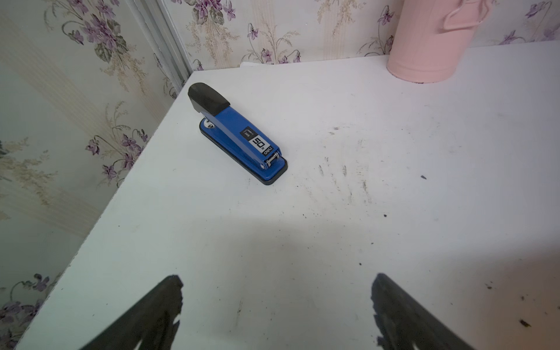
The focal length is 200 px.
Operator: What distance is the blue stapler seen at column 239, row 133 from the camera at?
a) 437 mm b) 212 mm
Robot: b)
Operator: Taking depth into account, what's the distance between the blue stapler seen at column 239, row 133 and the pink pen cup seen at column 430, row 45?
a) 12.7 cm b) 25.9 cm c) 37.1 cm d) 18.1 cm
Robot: b)
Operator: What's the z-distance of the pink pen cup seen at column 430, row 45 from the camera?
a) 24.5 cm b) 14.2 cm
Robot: a)
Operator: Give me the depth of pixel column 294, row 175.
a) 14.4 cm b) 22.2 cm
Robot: b)
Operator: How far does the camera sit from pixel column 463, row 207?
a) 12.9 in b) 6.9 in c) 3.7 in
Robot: b)
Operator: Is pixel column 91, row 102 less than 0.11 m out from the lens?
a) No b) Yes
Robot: a)
